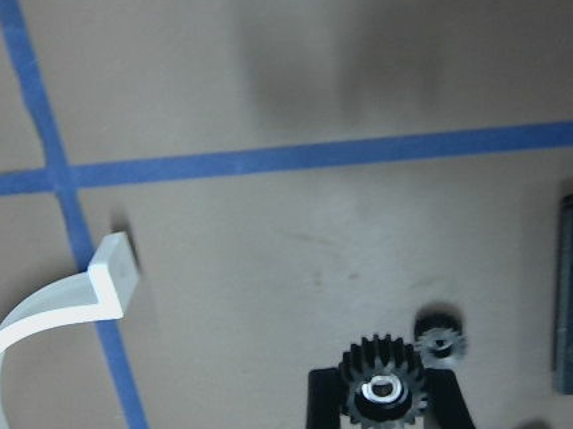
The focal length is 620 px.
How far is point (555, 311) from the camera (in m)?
0.253
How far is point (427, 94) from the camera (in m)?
0.222
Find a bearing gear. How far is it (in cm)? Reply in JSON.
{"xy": [384, 397], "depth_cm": 15.0}
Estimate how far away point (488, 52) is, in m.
0.216
